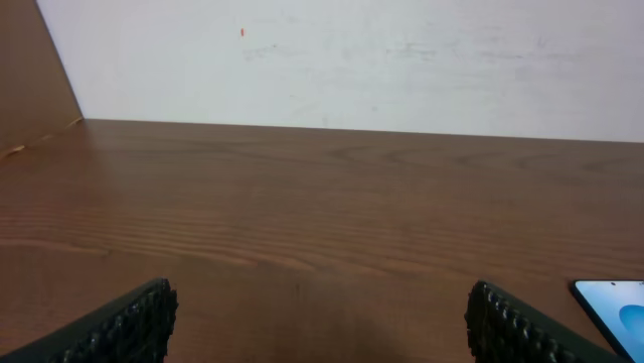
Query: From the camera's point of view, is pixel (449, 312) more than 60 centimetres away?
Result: No
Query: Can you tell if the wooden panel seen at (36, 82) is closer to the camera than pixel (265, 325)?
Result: No
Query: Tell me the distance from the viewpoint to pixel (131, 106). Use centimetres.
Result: 63.1
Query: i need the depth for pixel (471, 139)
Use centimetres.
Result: 58.7
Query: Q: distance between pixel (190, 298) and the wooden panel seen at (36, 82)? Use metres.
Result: 0.534
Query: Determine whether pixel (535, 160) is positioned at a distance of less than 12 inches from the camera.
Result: No
